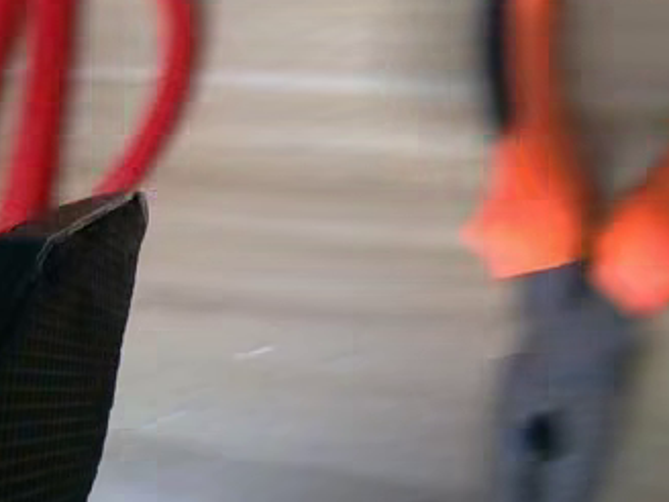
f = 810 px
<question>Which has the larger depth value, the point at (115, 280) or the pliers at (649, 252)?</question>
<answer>The pliers at (649, 252).</answer>
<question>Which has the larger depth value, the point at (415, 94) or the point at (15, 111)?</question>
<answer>The point at (15, 111).</answer>
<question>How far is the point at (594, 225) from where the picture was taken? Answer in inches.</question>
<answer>6.1 inches.</answer>
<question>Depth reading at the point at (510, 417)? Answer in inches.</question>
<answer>6.2 inches.</answer>
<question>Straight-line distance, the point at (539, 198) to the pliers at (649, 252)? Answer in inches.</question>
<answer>0.9 inches.</answer>
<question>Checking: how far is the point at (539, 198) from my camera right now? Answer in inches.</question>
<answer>6.1 inches.</answer>
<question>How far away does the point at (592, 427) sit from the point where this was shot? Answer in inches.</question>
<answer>6.0 inches.</answer>
